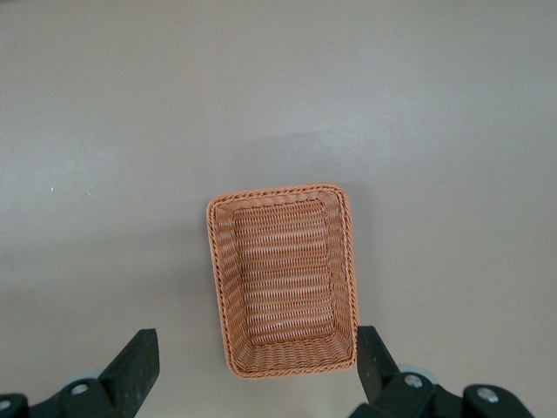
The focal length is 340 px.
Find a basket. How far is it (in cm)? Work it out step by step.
Pixel: (281, 241)
Endpoints: (275, 188), (295, 374)
Size in pixels = √((295 − 275)² + (374 − 188)²) = 187 px
True size ≈ 33.5 cm
Depth = focal length × true size / size in pixels = 340 × 33.5 / 187 = 60.9 cm
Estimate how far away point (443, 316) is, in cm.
64.9
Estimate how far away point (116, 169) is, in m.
0.633
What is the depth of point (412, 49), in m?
0.588
